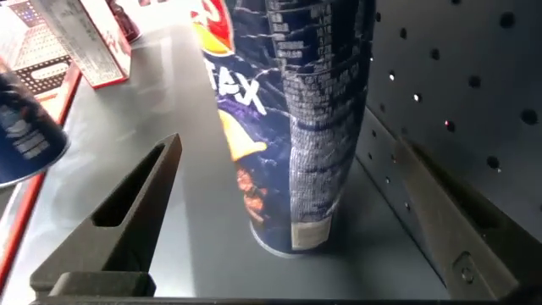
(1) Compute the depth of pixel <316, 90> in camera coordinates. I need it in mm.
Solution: 95 mm
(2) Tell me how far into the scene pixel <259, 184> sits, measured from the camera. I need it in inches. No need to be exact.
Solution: 6 in
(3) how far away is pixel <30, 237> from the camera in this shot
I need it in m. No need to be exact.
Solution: 0.24 m
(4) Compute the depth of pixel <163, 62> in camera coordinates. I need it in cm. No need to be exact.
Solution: 40 cm
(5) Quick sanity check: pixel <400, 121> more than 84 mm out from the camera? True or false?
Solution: True
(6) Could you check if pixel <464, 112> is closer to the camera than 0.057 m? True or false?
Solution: False
